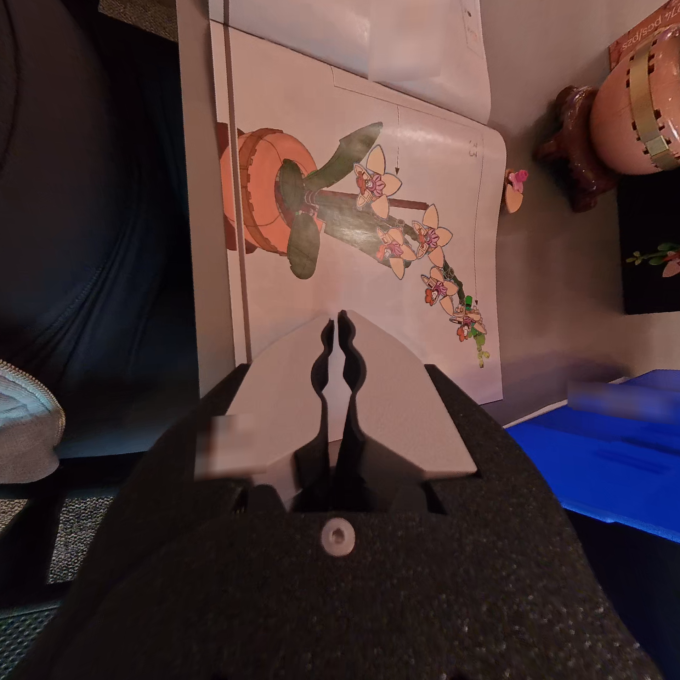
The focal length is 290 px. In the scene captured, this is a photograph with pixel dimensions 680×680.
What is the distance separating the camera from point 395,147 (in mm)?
166

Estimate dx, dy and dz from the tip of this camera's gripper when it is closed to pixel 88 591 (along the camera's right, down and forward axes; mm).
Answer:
(-39, 51, -97)

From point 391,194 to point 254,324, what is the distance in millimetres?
109

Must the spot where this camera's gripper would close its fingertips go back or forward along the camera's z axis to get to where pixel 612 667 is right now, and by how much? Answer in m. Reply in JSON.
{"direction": "back", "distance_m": 0.105}

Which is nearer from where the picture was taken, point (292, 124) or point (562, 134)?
point (292, 124)

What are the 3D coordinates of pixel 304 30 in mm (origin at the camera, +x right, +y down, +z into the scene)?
(-18, -154, 143)

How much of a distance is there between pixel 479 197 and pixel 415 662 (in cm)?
22.6

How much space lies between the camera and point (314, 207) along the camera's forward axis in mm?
145

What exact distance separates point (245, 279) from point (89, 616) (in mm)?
112

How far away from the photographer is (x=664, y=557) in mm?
136

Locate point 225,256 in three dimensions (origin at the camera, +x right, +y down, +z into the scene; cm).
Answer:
(-5.1, -3.7, 12.7)

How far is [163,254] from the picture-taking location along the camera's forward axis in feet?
0.677

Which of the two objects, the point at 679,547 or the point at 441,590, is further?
the point at 679,547

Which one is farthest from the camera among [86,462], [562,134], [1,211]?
[86,462]

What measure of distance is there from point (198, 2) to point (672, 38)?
0.260 m

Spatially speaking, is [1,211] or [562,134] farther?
[562,134]

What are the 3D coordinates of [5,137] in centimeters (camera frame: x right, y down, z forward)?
(-14.2, -8.6, 12.1)

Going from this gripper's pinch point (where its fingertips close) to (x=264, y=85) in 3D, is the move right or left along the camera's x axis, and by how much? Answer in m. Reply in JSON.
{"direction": "left", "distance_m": 0.034}

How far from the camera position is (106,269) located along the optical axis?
0.577ft

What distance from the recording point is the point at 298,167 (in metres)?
0.142

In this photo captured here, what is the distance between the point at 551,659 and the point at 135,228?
9.74 inches

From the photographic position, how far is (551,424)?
0.599 feet

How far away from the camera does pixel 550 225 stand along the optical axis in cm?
23.0

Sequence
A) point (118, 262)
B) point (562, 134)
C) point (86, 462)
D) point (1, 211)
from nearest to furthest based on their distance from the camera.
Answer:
point (1, 211)
point (118, 262)
point (562, 134)
point (86, 462)

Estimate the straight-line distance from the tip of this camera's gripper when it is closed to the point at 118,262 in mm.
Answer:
148

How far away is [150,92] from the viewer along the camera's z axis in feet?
0.662

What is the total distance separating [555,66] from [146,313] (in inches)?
15.02
